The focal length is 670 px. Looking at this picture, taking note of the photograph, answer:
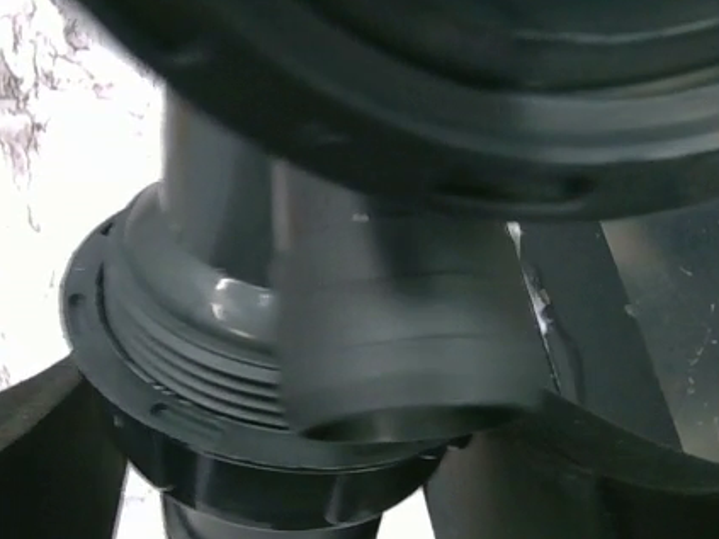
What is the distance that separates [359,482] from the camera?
105mm

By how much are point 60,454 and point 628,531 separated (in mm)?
79

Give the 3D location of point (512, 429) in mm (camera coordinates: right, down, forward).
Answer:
(20, 21, 90)

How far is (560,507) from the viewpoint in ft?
0.239

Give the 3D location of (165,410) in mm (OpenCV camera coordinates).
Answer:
(-28, 20, 94)

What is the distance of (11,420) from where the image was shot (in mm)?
89

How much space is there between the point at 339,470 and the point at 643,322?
0.379 m

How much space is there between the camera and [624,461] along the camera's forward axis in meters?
0.078

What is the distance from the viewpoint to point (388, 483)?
0.109 meters

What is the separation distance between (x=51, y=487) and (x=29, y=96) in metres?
0.401

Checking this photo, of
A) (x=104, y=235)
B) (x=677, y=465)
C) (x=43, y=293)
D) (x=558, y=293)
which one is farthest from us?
(x=558, y=293)

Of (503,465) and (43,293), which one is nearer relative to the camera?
(503,465)

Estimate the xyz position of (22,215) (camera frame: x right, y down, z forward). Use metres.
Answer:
(-0.210, -0.034, 0.400)

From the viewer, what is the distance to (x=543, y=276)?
43.3cm

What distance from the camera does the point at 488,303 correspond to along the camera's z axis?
0.089 metres

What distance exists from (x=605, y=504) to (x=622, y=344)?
1.285 ft

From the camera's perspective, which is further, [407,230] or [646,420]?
[646,420]

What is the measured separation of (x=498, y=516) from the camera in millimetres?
96

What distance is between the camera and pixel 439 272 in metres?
0.088

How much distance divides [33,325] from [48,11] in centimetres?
22.3

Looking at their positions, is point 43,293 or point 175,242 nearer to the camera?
point 175,242

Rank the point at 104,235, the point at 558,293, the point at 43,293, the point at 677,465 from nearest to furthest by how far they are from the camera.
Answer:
the point at 677,465
the point at 104,235
the point at 43,293
the point at 558,293
